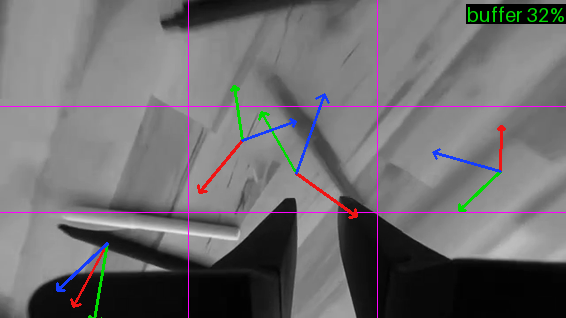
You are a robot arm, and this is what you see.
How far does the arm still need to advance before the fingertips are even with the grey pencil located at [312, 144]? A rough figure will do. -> around 7 centimetres
